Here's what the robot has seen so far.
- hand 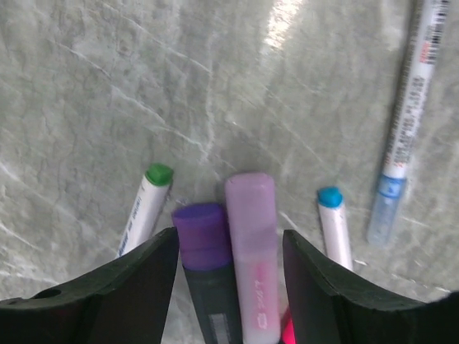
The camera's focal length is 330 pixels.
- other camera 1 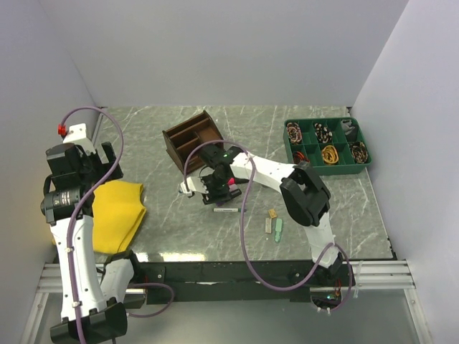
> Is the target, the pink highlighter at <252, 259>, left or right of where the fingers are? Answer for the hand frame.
right
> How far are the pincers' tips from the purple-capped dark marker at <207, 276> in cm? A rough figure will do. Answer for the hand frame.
4
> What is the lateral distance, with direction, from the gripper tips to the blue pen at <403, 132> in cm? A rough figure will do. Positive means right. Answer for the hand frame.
+8
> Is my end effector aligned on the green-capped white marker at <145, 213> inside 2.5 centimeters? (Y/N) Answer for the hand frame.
N
